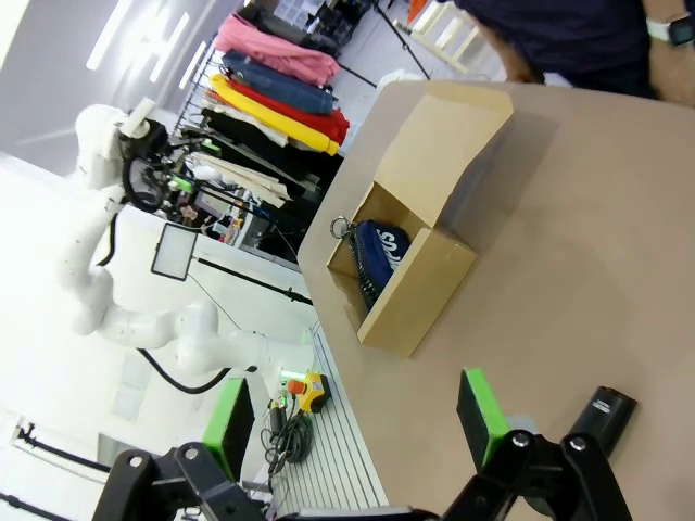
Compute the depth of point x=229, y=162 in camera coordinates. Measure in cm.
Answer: 204 cm.
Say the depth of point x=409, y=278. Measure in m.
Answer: 0.49 m.
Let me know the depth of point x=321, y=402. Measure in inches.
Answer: 39 in.
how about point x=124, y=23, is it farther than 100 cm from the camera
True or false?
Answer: True.
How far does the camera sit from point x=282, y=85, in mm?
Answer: 1843 mm.
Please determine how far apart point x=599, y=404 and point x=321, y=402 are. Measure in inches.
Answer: 33 in.
